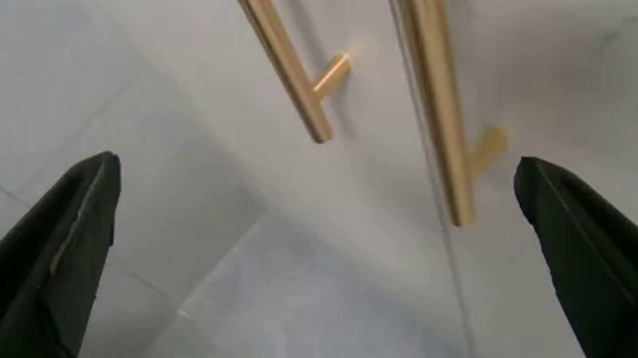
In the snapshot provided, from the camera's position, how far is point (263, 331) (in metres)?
0.862

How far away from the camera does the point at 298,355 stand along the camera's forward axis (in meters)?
0.819

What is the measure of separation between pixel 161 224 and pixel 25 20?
1.115 ft

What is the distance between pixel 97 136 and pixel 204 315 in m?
0.414

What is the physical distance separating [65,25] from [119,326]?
481 millimetres

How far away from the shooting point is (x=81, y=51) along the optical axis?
1.749 feet

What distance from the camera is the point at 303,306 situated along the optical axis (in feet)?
2.804

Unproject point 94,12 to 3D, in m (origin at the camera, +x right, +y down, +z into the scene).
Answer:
(-0.227, -0.169, 0.523)

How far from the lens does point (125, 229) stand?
0.700m

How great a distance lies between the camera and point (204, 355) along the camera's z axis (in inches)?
34.74

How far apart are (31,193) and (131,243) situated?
0.551ft

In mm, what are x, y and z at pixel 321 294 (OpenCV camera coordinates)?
(2, 186, 855)

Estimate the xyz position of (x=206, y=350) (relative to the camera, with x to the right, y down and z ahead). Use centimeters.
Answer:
(-19.2, 29.3, 88.6)

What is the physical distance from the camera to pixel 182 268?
81.1 centimetres

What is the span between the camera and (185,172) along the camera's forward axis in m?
0.719

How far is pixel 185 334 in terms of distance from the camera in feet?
2.949
